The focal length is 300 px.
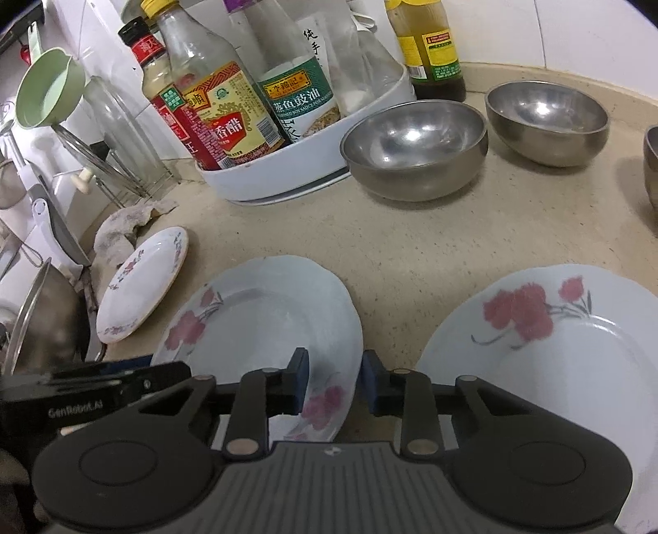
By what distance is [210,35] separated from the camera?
0.189 m

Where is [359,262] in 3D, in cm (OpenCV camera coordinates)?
(2.0, -1.7, 22.1)

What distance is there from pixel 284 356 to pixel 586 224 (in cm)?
22.6

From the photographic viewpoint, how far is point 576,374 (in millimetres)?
111

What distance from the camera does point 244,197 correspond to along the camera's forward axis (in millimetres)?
313

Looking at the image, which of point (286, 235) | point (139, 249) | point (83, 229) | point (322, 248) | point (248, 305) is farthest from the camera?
point (83, 229)

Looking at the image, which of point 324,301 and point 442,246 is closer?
point 324,301

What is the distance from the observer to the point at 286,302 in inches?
7.79

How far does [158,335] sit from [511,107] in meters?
0.402

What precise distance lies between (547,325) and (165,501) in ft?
0.556

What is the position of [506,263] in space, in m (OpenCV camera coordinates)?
(0.111, -0.015, 0.174)

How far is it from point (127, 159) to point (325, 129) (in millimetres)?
429

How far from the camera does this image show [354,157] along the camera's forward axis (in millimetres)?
232

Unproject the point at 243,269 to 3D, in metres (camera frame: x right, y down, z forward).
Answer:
(-0.071, -0.013, 0.236)

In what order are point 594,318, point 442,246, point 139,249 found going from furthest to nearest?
1. point 139,249
2. point 442,246
3. point 594,318

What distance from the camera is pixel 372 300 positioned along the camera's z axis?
19.8 centimetres

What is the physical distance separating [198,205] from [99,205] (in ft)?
1.376

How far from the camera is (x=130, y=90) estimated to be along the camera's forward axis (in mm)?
342

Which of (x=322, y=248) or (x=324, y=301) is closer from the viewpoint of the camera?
(x=324, y=301)

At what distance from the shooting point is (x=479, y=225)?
19.9 cm

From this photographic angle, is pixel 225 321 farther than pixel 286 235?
No

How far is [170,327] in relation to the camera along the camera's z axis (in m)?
0.232

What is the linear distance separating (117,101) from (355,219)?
47.4 centimetres
